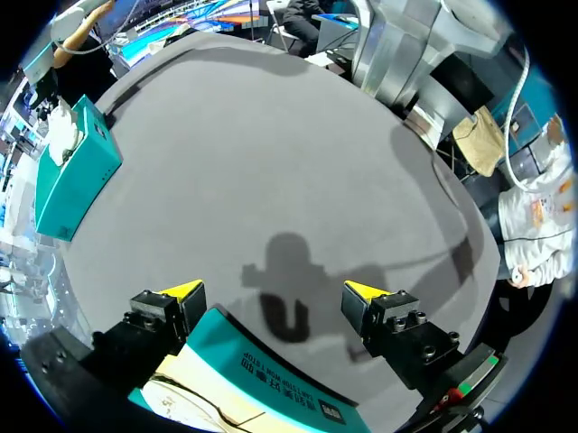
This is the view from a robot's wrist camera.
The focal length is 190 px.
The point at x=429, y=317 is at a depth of 11 inches.
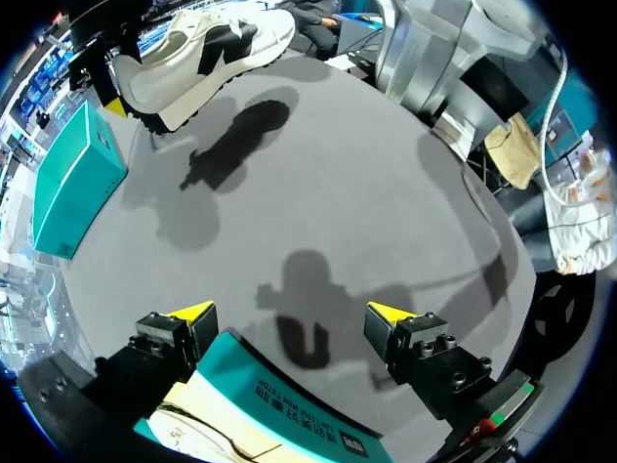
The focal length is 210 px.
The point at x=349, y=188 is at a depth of 14 inches.
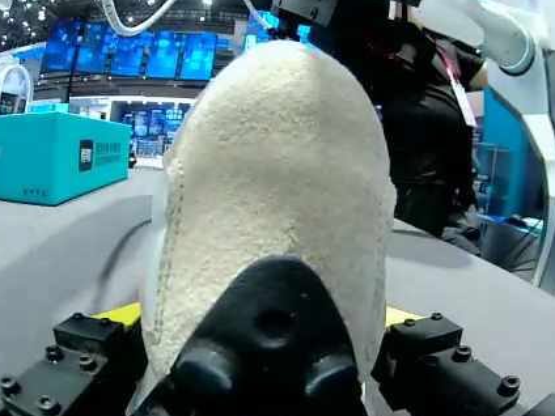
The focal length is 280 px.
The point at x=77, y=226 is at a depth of 10 inches.
